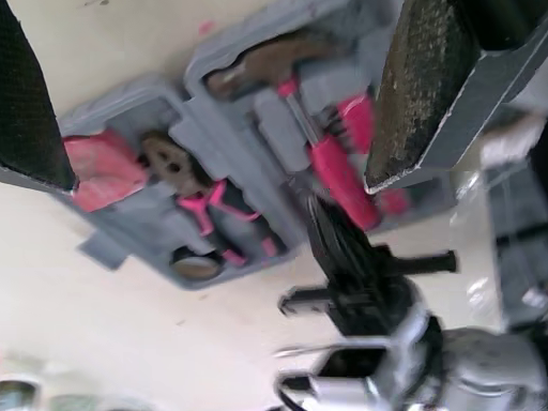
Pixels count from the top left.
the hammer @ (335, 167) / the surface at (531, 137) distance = 37.4 inches
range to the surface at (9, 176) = 3.0 inches
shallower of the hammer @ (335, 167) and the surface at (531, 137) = the hammer @ (335, 167)
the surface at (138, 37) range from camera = 8.5 inches
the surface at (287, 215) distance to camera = 12.2 inches
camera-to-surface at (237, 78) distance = 8.7 inches
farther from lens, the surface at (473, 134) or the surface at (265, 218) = the surface at (265, 218)
